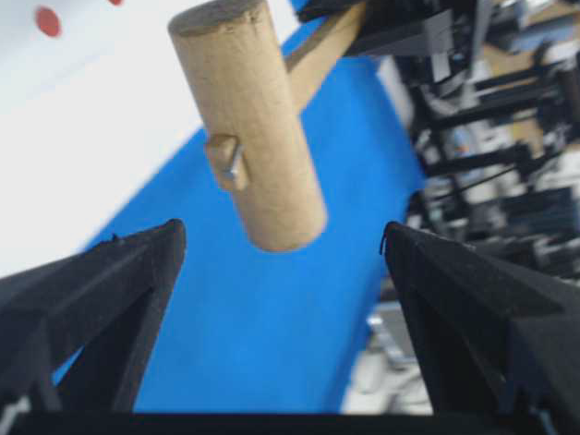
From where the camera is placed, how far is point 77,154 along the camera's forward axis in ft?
1.167

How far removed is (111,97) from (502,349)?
0.344 m

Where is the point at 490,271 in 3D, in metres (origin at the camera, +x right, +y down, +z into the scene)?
(0.039, 0.011, 0.116)

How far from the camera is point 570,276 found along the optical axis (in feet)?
2.767

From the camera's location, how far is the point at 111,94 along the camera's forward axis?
386mm

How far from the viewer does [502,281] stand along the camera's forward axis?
0.362 ft

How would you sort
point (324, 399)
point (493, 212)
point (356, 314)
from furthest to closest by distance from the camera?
point (493, 212)
point (356, 314)
point (324, 399)

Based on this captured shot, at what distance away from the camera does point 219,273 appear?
0.451m

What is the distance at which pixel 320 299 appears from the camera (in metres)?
0.571

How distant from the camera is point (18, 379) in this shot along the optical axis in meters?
0.089

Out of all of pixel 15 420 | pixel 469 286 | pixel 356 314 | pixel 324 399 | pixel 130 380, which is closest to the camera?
pixel 15 420

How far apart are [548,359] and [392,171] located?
0.706 metres

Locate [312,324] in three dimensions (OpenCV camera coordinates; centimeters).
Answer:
(2.1, 10.0, 55.0)

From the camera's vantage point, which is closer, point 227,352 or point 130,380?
point 130,380

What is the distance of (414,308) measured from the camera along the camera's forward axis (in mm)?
143

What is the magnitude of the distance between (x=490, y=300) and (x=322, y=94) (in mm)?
567

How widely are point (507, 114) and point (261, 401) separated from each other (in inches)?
24.71

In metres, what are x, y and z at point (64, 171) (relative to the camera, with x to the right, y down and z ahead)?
(-0.134, -0.027, 0.346)

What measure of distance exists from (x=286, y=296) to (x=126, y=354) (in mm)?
395

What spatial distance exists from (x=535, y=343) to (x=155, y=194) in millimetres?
347

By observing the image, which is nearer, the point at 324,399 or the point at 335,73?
the point at 324,399

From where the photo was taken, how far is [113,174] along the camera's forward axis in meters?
0.377

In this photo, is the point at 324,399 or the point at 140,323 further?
the point at 324,399
